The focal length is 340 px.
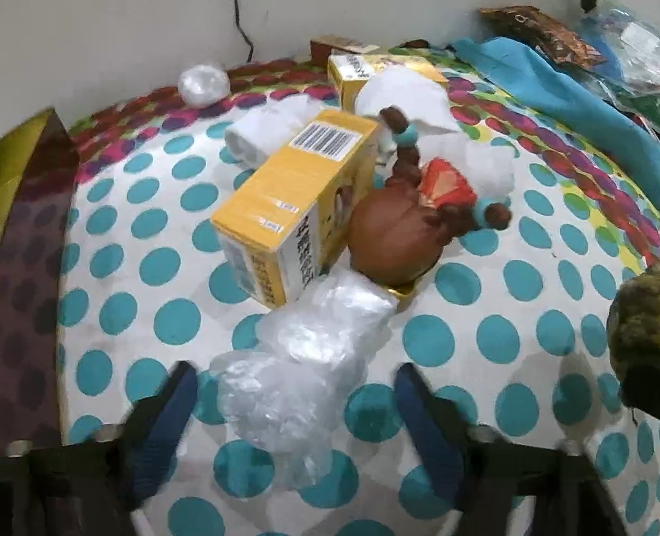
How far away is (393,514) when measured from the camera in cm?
9.9

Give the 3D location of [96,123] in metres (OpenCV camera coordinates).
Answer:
(-0.221, -0.143, 0.245)

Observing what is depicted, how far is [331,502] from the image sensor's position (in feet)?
0.34

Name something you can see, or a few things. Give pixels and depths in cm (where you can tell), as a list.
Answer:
- crumpled clear plastic bag (301,372)
- yellow box (301,203): 11.2 cm
- small plastic ball (203,85): 20.8 cm

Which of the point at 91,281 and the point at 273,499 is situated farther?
the point at 91,281

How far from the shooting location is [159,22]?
218mm

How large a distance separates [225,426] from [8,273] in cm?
12.4

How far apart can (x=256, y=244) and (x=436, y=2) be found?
37.5 cm

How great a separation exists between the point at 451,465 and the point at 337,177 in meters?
0.10

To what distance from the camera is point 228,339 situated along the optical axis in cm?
13.8

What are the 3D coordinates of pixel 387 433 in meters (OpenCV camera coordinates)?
(0.023, 0.063, 0.117)

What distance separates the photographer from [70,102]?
0.24 m

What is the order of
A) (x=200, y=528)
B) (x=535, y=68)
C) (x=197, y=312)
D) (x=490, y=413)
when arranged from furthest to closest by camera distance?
(x=535, y=68)
(x=197, y=312)
(x=490, y=413)
(x=200, y=528)

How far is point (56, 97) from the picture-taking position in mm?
224

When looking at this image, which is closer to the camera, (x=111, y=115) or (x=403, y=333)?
(x=403, y=333)

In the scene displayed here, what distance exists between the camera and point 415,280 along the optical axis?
0.14m

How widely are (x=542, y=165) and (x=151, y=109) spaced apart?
1.079 ft

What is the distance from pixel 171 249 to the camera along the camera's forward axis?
16.4 centimetres
